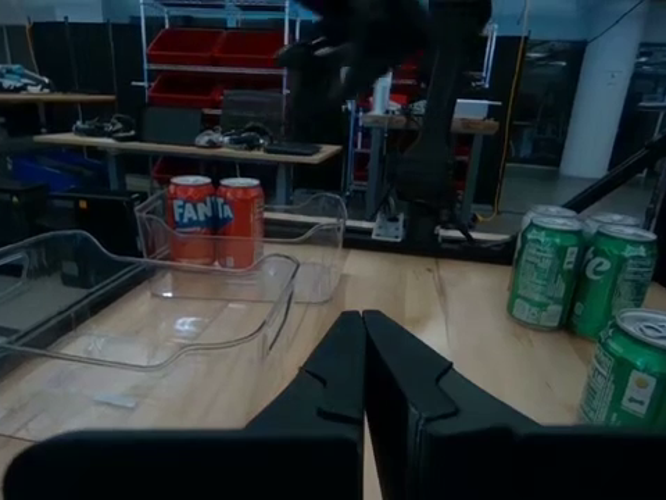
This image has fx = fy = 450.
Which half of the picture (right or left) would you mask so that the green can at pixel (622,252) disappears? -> Right
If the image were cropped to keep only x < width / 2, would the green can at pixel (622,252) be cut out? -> Yes
